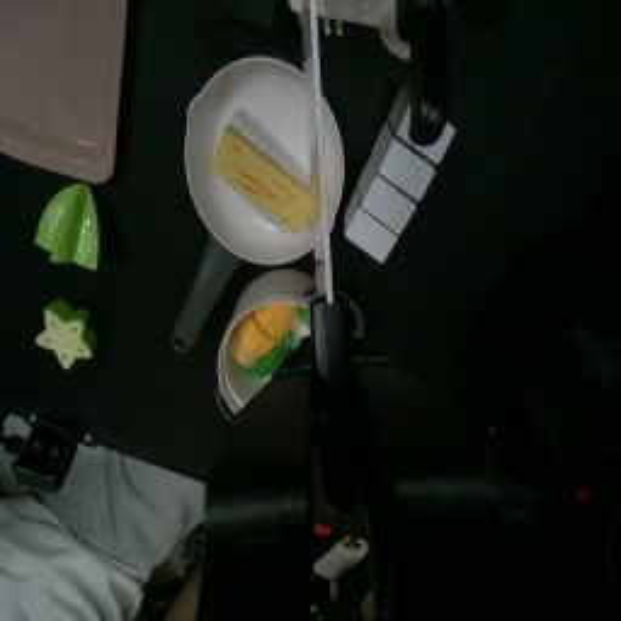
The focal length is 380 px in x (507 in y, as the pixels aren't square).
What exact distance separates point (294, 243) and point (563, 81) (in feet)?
0.709

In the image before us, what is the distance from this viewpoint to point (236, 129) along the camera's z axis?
0.265m

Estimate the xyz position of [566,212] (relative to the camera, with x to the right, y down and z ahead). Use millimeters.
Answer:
(210, -60, 312)

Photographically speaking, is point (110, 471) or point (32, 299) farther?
point (110, 471)

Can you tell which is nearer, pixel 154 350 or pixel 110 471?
pixel 154 350

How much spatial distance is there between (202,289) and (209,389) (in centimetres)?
11.5

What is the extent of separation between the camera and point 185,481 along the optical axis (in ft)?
2.127

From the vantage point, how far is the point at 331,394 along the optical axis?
10.7 cm

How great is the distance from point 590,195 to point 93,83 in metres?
0.389

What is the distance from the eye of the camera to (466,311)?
354 mm

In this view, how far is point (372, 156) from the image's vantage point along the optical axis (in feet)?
0.941

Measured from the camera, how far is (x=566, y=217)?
314mm

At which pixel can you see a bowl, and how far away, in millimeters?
(268,340), 325 millimeters

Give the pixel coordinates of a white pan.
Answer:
(265, 90)

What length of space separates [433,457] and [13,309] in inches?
16.68

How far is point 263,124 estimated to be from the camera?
11.22 inches

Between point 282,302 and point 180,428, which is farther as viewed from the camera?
point 180,428

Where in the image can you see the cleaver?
(318, 149)

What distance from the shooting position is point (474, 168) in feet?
0.984

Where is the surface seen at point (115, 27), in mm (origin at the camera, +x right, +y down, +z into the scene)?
(-133, -142, 255)
